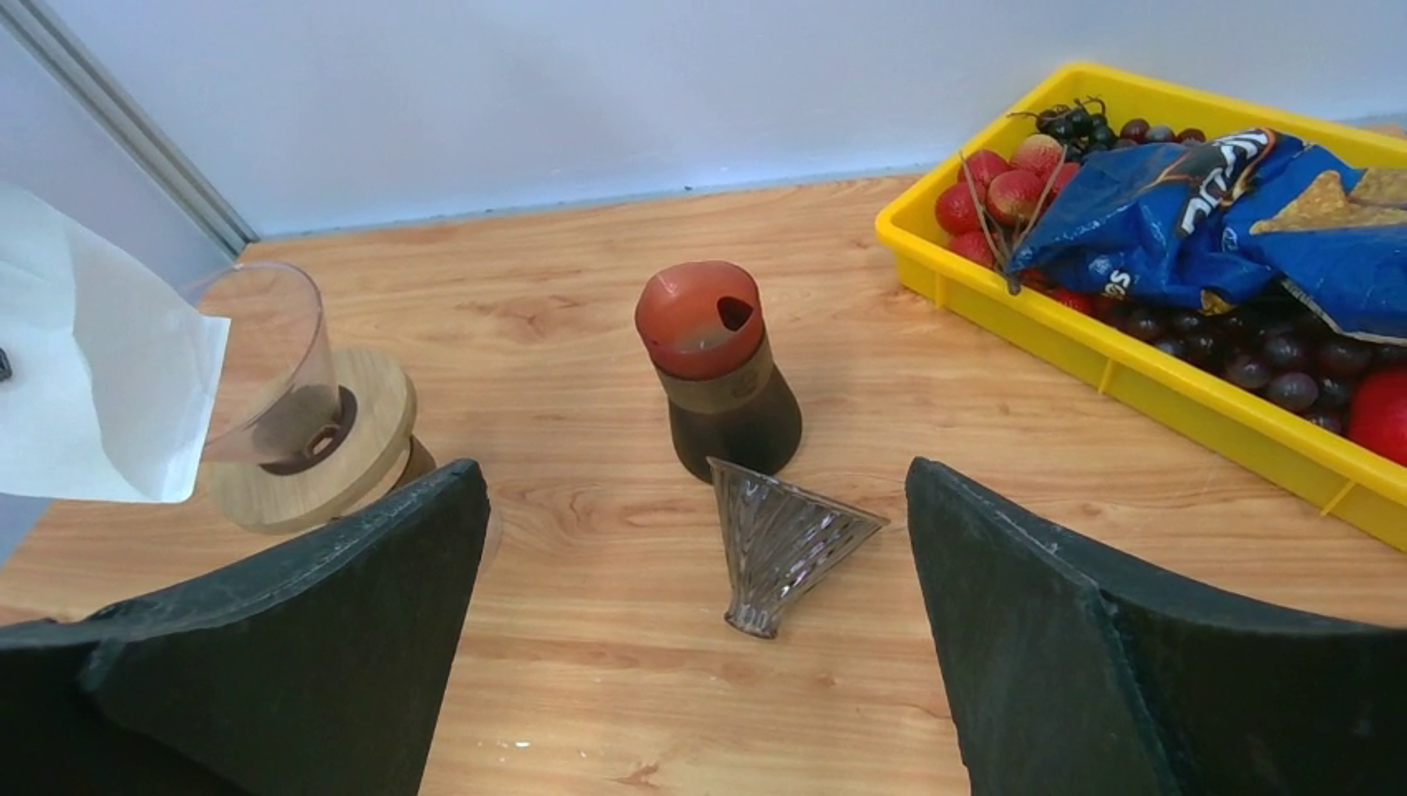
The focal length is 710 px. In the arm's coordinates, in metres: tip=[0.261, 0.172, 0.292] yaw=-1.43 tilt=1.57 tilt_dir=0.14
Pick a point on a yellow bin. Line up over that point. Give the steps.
Yellow bin: pixel (1341, 476)
Where the gripper would land: (821, 772)
Offset right in the picture ≈ 0.276 m
Offset up in the picture ≈ 0.111 m
Picture right, in the arm's axes = (cos(yaw), sin(yaw)) = (cos(-1.43), sin(-1.43)) = (0.140, -0.990)
Picture up, in the arm's axes = (-sin(yaw), cos(yaw)) = (0.990, 0.140)
Move = offset right * picture right + offset up * picture up = 0.276 * (0.140, -0.990) + 0.111 * (0.990, 0.140) = (0.149, -0.258) m
Target = tip + move = (0.261, 0.172) + (0.149, -0.258) = (0.410, -0.086) m
Length of the move = sqrt(0.149^2 + (-0.258)^2) = 0.298 m
Lined up already (within 0.02 m)? 0.298 >= 0.02, so no
